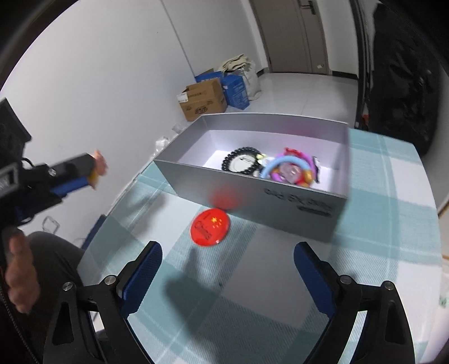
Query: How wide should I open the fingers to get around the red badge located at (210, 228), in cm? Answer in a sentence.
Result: The red badge located at (210, 228) measures 4.3 cm across.
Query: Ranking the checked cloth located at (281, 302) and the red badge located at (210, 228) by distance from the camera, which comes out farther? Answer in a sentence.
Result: Between the checked cloth located at (281, 302) and the red badge located at (210, 228), the greater distance from the camera belongs to the red badge.
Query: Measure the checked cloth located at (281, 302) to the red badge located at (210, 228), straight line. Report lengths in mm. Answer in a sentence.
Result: The vector from the checked cloth located at (281, 302) to the red badge located at (210, 228) has a length of 93 mm.
